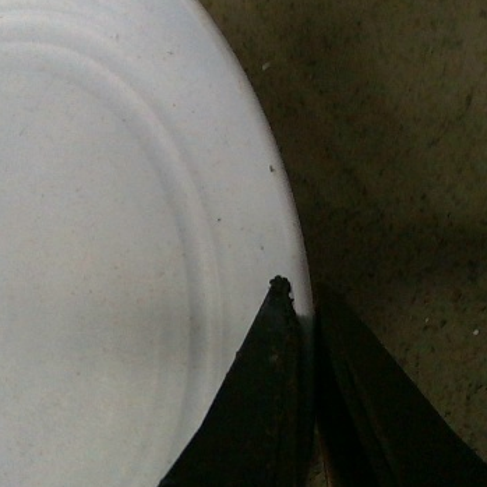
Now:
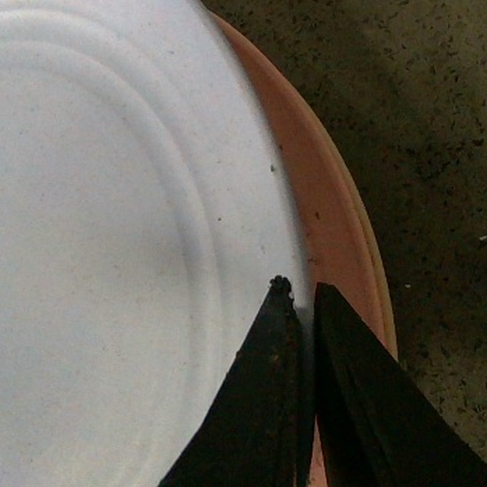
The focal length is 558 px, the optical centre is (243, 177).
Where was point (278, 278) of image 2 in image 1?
on the gripper
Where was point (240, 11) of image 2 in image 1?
hidden
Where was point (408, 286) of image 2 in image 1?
hidden
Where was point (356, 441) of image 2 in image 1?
on the gripper
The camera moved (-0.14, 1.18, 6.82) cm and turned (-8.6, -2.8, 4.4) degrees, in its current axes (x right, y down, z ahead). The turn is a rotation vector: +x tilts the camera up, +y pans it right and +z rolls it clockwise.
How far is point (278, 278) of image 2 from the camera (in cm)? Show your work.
In image 1: it moves with the camera, so can't triangulate
Depth ~ 9.7 cm
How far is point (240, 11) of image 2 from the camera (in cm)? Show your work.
In image 1: hidden, so can't triangulate
Depth ~ 18.7 cm
